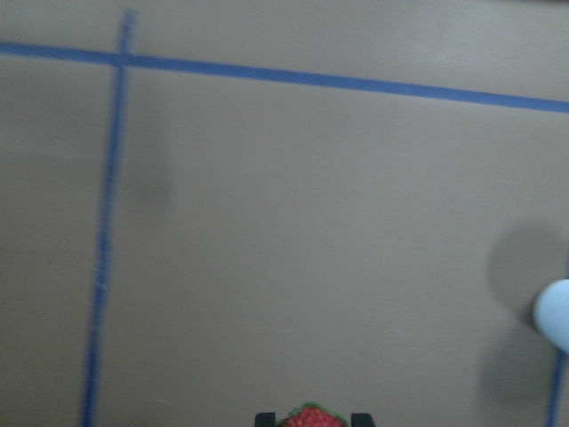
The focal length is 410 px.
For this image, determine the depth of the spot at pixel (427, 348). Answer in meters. It's 0.348 m away.
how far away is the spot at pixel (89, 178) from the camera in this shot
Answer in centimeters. Around 32.0 cm.
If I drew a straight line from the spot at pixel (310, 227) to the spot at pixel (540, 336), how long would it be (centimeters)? Close to 22.1 cm.
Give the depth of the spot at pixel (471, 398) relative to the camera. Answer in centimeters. 35.2 cm from the camera.
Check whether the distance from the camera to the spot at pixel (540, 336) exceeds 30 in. no
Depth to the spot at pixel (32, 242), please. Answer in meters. Close to 0.318 m.
